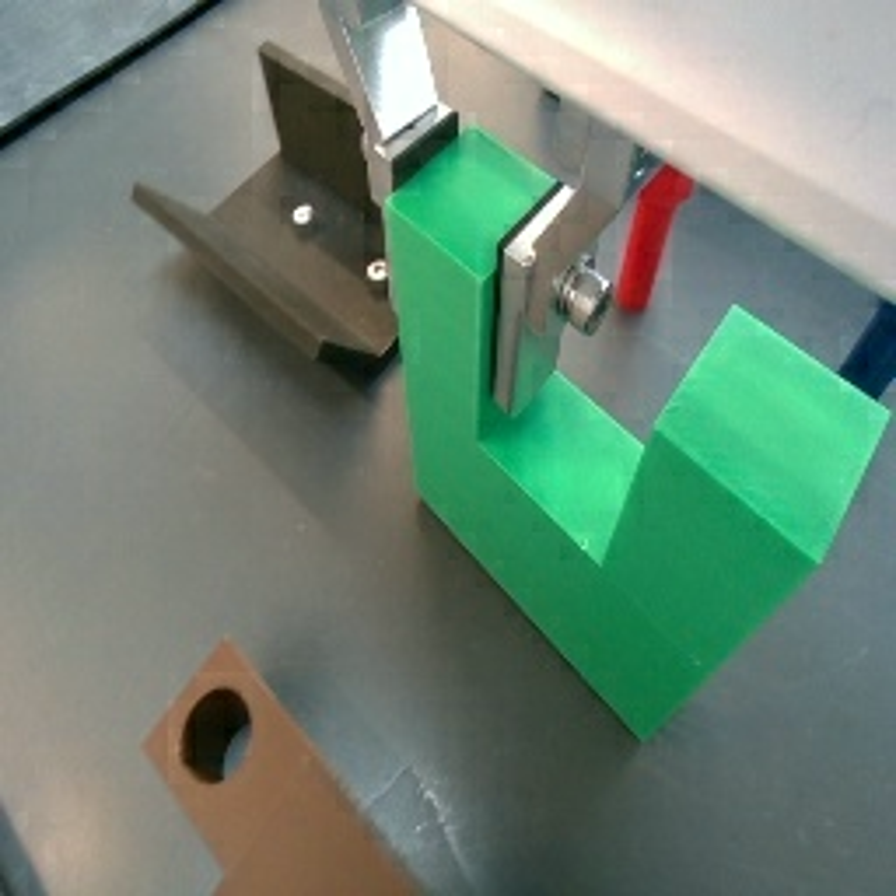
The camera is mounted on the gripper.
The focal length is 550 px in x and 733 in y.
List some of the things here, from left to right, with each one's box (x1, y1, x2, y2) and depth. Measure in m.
1. dark brown plastic bracket: [133, 42, 396, 371], 0.264 m
2. brown block with hole: [144, 640, 420, 896], 0.141 m

